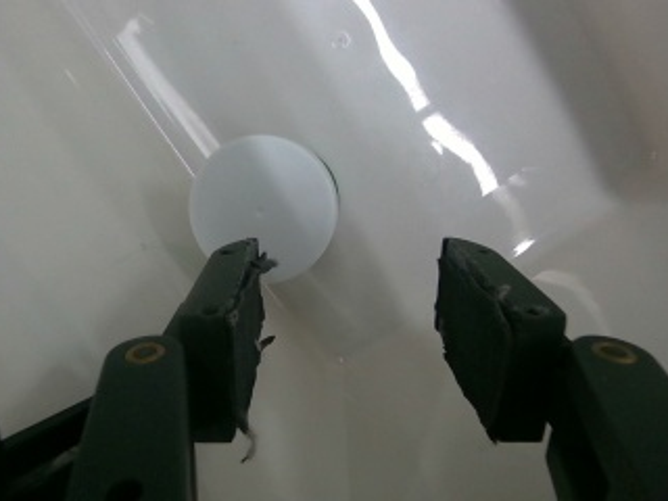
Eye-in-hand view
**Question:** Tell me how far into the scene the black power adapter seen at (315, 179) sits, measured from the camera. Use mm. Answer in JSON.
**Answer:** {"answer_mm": null}

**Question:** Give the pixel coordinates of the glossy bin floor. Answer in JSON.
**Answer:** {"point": [541, 126]}

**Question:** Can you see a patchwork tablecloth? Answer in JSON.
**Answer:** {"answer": false}

